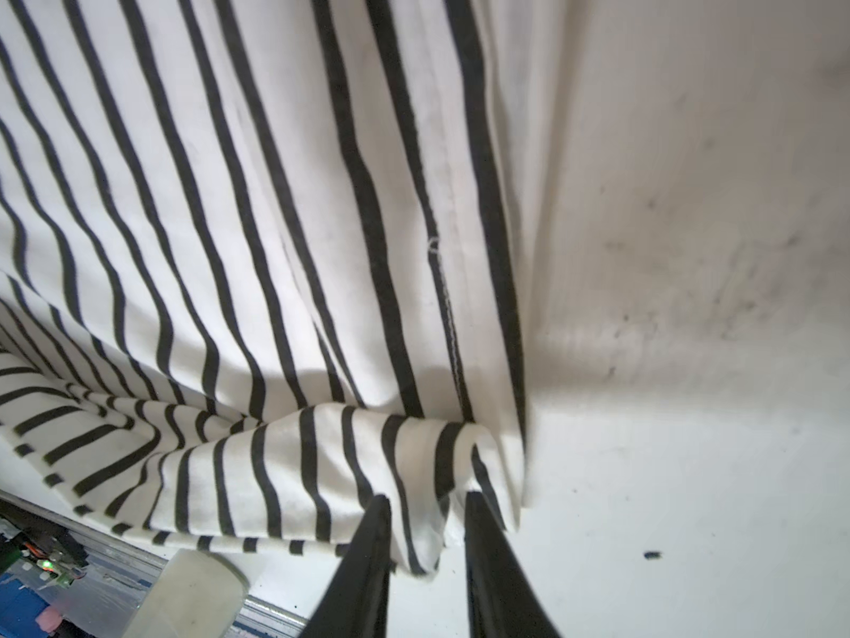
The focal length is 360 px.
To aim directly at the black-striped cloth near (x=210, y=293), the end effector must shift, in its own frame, up.
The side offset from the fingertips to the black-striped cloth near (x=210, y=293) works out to 0.073 meters left.
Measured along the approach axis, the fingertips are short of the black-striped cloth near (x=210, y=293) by 0.050 meters.
